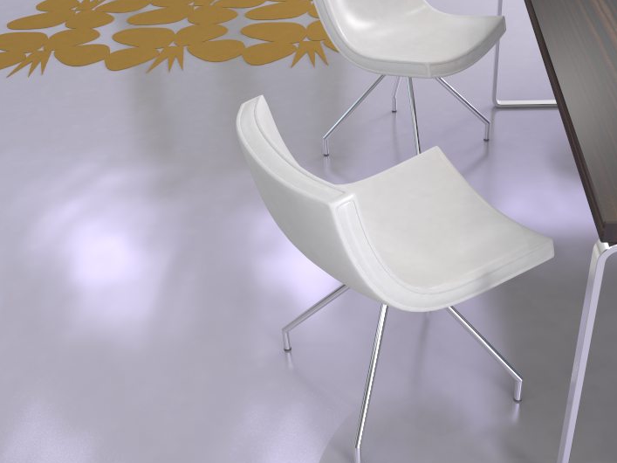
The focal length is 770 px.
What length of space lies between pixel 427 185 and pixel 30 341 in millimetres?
1300

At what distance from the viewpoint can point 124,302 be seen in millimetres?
2500

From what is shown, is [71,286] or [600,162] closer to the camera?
[600,162]

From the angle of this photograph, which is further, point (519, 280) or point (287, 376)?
point (519, 280)

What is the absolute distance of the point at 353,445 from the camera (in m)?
1.96

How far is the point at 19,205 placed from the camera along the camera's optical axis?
9.97 feet

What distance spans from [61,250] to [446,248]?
1525 mm

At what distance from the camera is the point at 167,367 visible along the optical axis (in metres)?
2.24

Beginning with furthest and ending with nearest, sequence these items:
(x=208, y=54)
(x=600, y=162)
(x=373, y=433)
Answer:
(x=208, y=54), (x=373, y=433), (x=600, y=162)

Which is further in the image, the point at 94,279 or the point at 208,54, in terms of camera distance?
the point at 208,54

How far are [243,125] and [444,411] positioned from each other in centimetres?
92

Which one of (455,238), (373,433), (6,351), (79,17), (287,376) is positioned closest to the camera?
(455,238)

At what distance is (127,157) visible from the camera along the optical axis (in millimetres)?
3289

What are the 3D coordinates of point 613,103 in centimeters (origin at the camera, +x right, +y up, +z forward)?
(67, 28, 169)

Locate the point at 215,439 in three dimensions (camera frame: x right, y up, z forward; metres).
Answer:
(-0.24, -0.54, 2.01)

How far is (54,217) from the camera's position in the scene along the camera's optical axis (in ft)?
9.67

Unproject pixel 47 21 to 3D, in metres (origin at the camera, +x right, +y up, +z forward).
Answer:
(-1.60, 1.29, 4.78)

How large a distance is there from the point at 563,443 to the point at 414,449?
1.27 ft

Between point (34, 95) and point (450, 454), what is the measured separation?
2.90 metres

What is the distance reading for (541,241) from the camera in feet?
5.69

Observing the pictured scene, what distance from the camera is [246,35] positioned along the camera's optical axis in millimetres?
4335

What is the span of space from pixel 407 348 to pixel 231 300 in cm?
60

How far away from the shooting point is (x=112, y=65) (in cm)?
412
